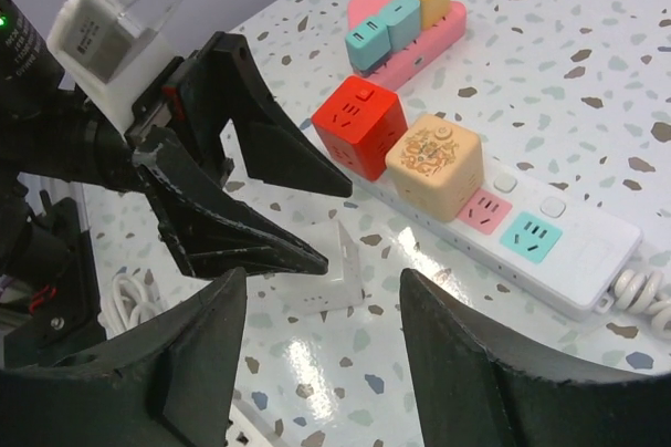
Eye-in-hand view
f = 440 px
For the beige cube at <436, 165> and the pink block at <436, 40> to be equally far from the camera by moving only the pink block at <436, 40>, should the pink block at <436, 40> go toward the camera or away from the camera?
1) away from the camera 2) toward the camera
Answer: 2) toward the camera
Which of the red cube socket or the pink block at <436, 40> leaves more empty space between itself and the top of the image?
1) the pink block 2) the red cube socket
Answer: 2) the red cube socket
